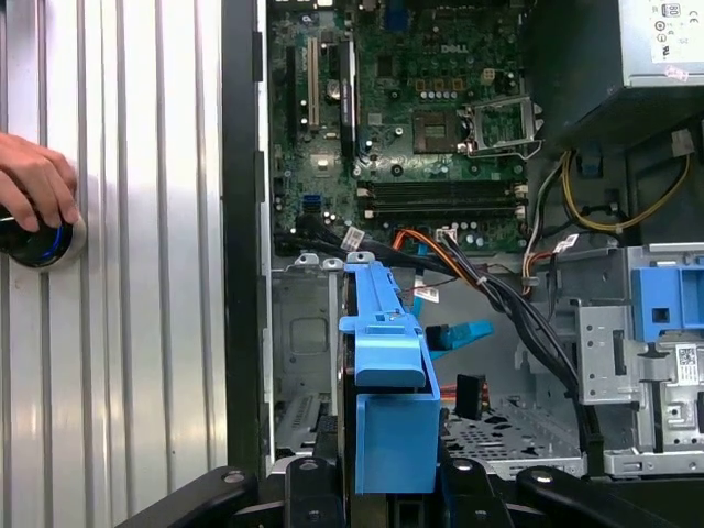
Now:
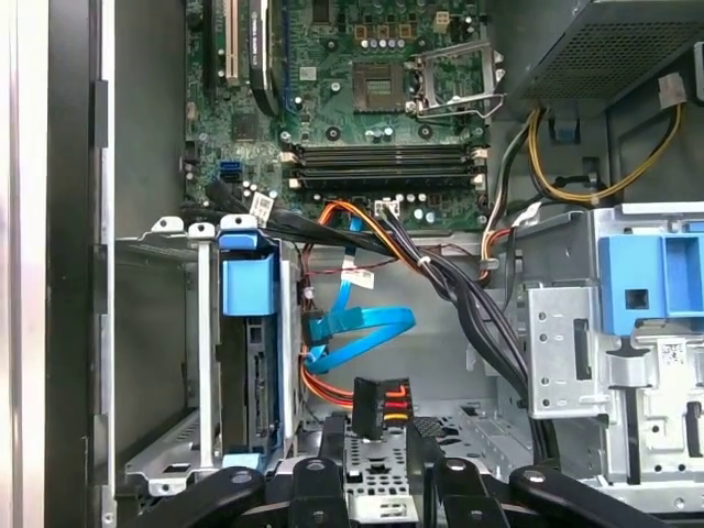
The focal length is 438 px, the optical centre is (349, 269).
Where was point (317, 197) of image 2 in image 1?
[386, 225]
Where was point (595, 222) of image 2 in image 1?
[628, 257]
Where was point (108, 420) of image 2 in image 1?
[269, 407]
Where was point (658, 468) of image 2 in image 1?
[676, 441]
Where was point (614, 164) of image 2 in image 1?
[632, 196]
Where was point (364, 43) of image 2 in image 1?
[423, 94]
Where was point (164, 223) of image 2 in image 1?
[304, 259]
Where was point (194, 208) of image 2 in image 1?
[290, 236]
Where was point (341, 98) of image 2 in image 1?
[403, 140]
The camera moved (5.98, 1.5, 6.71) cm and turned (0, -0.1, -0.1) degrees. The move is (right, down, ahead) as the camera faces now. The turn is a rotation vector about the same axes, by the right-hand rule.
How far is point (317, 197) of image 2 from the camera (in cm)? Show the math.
In image 1: (386, 225)
Lens distortion: small
With the camera's turn undone = (386, 225) rotated by (0, 0.1, 0.1) degrees = (387, 225)
Parallax in x = 387 - 317 = 70 px
Pixels from centre = 387 - 349 = 38 px
Depth = (focal length * move right - pixels from centre * move ahead) / parallax = (438 * 5.98 - 38 * 6.71) / 70 = (2619.24 - 254.98) / 70 = 2364.26 / 70 = 33.8 cm
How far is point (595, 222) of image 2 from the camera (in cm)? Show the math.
In image 1: (628, 257)
Lens distortion: small
With the camera's turn undone = (628, 257) rotated by (0, 0.1, 0.1) degrees = (629, 257)
Parallax in y = 257 - 222 = 35 px
Pixels from centre = 257 - 269 = -12 px
Depth = (focal length * move down - pixels from centre * move ahead) / parallax = (438 * 1.5 - (-12) * 6.71) / 35 = (657 - (-80.52)) / 35 = 737.52 / 35 = 21.1 cm
